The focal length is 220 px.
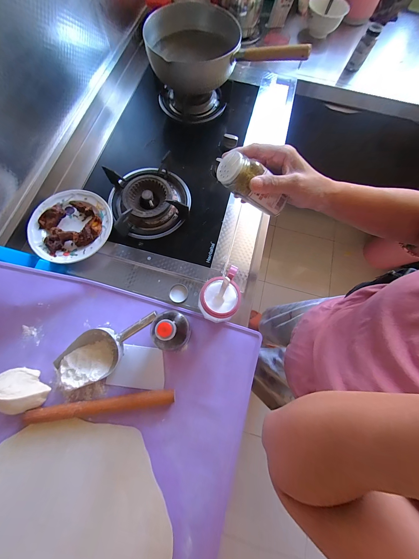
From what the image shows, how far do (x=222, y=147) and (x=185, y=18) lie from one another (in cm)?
34.6

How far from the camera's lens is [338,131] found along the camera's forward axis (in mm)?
859

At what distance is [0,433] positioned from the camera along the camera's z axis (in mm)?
427

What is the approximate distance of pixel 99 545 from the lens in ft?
1.33

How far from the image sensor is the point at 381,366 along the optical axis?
24.2cm

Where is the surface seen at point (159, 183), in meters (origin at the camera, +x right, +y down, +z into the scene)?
(-0.132, -0.254, 0.528)

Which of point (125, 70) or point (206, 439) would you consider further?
point (125, 70)

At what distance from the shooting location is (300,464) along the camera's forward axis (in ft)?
0.64

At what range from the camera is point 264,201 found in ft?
0.92

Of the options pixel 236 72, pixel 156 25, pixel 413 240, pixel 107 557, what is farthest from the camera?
pixel 236 72

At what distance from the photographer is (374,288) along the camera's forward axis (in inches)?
16.13

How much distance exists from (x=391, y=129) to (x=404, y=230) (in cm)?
77.4

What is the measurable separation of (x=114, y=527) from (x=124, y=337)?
0.31m

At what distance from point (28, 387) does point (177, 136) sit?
748 mm

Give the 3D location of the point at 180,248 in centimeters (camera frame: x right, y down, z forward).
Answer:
(-7.5, -8.5, 52.7)

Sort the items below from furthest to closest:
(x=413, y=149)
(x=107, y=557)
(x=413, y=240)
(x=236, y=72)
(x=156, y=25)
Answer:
(x=413, y=149)
(x=236, y=72)
(x=156, y=25)
(x=107, y=557)
(x=413, y=240)

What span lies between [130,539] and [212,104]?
102.6cm

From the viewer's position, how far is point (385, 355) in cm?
24.3

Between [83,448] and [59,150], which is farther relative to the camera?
[59,150]

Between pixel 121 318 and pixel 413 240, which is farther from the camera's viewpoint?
pixel 121 318

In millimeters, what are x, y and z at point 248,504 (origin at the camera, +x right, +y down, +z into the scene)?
(181, 1065, 1163)

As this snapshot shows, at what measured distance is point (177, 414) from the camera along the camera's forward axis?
0.45m

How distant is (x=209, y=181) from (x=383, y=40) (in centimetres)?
100.0
